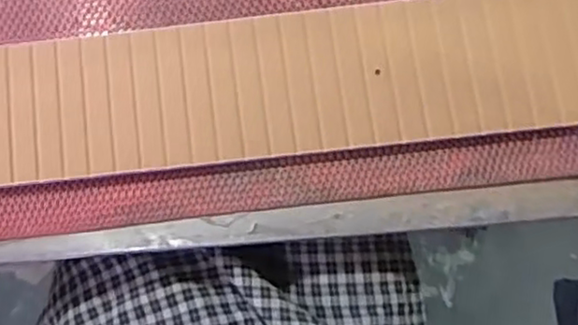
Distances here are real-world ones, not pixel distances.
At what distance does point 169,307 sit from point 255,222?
0.357ft

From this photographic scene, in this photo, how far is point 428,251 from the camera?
1198 millimetres

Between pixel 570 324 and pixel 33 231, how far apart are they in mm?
399

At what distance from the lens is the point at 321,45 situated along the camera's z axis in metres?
0.520

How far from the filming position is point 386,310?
572 millimetres

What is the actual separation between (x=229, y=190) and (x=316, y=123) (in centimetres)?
8.4

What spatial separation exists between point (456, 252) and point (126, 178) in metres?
0.811

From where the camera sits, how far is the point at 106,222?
0.505 meters

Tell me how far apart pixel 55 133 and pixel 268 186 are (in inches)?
6.70

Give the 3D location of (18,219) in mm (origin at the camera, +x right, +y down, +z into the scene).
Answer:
(-209, 45, 496)

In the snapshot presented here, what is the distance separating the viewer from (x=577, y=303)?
0.505m

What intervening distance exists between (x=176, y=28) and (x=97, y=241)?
17.9cm

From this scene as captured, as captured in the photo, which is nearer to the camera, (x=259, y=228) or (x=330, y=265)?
(x=259, y=228)

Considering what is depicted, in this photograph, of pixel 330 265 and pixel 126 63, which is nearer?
pixel 126 63

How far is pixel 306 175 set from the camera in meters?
0.519

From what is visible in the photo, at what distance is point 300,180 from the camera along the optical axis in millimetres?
519

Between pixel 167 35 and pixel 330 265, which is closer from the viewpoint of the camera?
pixel 167 35

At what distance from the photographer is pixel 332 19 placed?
1.714 feet

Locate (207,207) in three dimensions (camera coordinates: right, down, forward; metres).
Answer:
(-0.064, 0.035, 0.514)

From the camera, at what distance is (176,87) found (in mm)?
509

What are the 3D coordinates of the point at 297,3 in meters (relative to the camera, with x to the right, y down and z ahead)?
(0.007, -0.131, 0.544)
